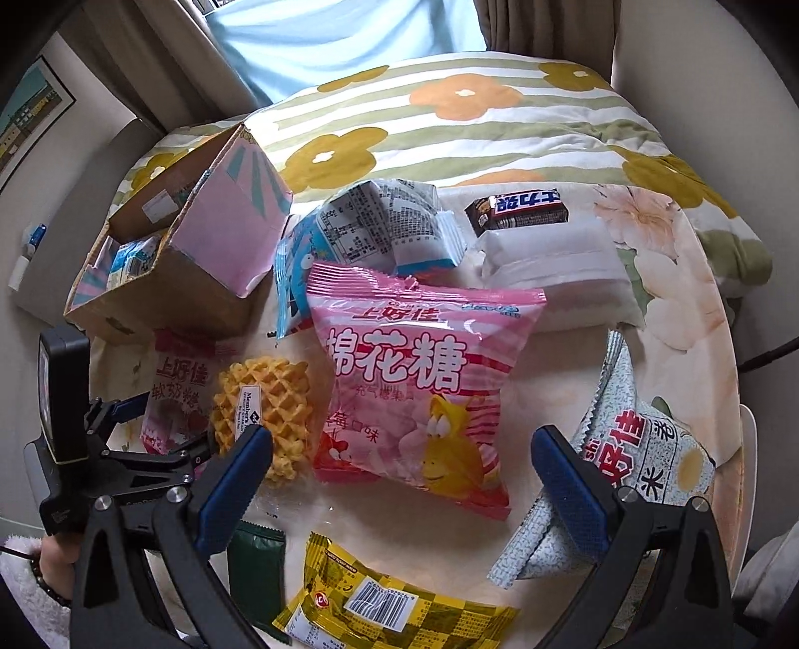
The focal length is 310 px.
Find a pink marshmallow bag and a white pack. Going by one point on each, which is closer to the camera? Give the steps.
Pink marshmallow bag: at (414, 390), depth ≈ 11.6 cm
White pack: at (555, 264), depth ≈ 15.2 cm
Depths: 11.6 < 15.2
Closer: pink marshmallow bag
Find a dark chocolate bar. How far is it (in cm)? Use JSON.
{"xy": [519, 210], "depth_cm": 18.9}
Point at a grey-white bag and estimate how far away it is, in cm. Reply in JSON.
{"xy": [629, 449], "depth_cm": 8.7}
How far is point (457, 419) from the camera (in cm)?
11.2
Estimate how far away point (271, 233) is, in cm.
24.6
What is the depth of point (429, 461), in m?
0.117
